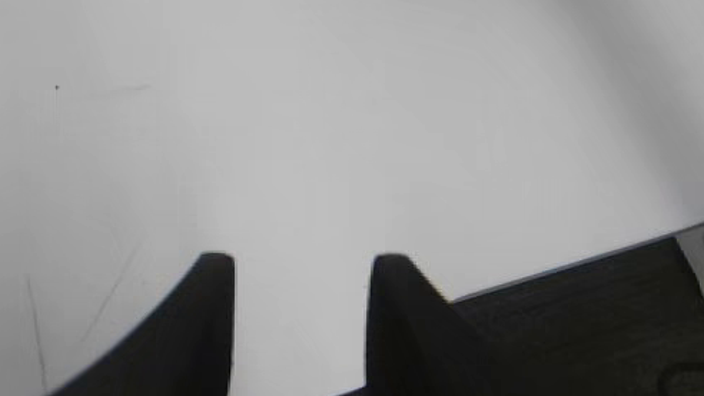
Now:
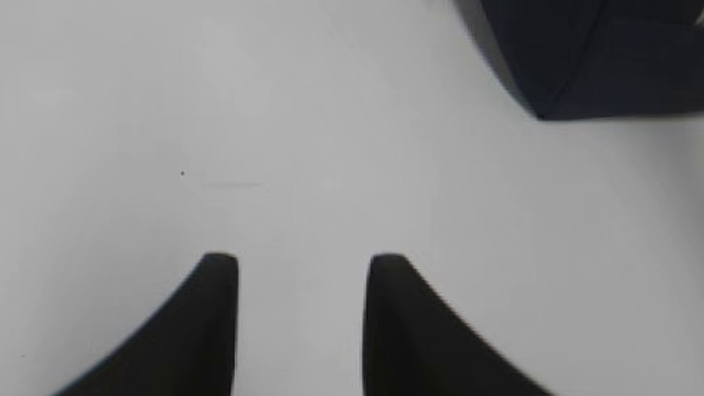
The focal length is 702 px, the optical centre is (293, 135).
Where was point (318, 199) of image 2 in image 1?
[214, 94]
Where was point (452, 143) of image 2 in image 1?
[350, 9]
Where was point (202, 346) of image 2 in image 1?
on the gripper
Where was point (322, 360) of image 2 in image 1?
[243, 266]
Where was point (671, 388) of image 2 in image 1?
[584, 229]
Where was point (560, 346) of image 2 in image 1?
[476, 207]
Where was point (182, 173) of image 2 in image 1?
[57, 88]
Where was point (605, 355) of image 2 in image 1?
[521, 208]
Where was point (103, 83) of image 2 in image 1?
out of view
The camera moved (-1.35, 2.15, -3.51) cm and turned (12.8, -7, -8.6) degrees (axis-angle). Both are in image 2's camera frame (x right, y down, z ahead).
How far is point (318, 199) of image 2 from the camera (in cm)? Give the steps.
Match in image 1: (214, 94)
Lens distortion: small
With the camera's turn undone = (214, 94) rotated by (-12.8, 7, 8.6) degrees = (295, 246)
Disparity in y = 246 - 199 = 47 px
Pixels from centre = 246 - 135 = 111 px
Depth = (focal length * move down - pixels from centre * move ahead) / disparity = (702 * 2.15 - 111 * (-3.51)) / 47 = (1509.3 - (-389.61)) / 47 = 1898.91 / 47 = 40.4 cm
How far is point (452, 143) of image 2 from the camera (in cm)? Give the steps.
Match in image 1: (350, 9)
Lens distortion: small
With the camera's turn undone = (350, 9) rotated by (-12.8, 7, 8.6) degrees = (443, 182)
Disparity in y = 182 - 143 = 39 px
Pixels from centre = 182 - 135 = 47 px
Depth = (focal length * move down - pixels from centre * move ahead) / disparity = (702 * 2.15 - 47 * (-3.51)) / 39 = (1509.3 - (-164.97)) / 39 = 1674.27 / 39 = 42.9 cm
